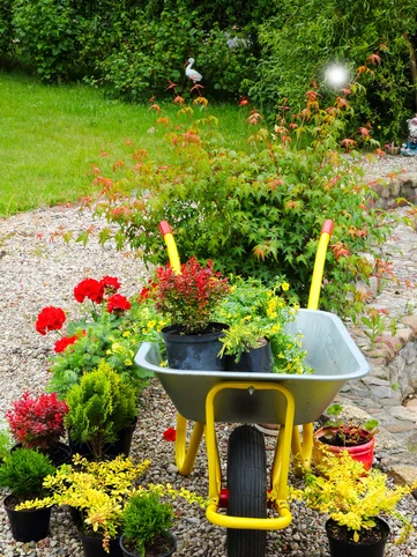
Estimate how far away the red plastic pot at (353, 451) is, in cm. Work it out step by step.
Opposite edges: (313, 443), (373, 454)
Physical size: about 23.9 cm
Apparent size = sqrt((373 - 313)^2 + (454 - 443)^2) = 61 px
Focal length: about 810 px
Distance = focal length * physical size / apparent size = 810 * 23.9 / 61 = 317.4 cm
